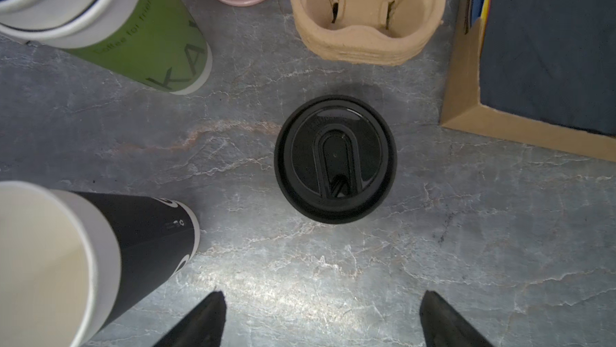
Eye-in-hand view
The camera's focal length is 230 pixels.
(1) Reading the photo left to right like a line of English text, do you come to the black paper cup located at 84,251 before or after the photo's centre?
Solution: before
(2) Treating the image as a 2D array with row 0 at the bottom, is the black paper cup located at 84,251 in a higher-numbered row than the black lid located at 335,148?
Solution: no
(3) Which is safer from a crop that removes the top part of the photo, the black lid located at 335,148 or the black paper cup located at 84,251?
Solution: the black paper cup
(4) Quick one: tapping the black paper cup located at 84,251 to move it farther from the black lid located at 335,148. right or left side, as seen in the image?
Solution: right
